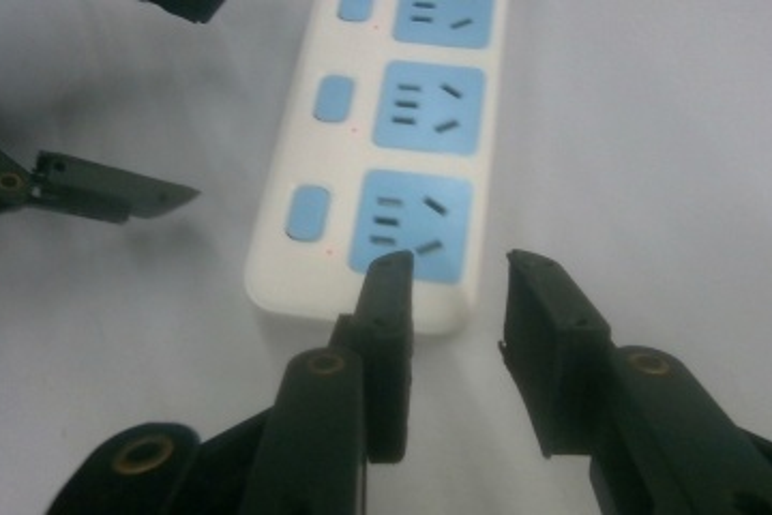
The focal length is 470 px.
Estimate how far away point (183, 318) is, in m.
0.168
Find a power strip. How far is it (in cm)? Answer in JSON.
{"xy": [378, 187], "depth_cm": 14.8}
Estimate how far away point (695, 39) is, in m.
0.195
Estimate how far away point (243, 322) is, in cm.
16.8
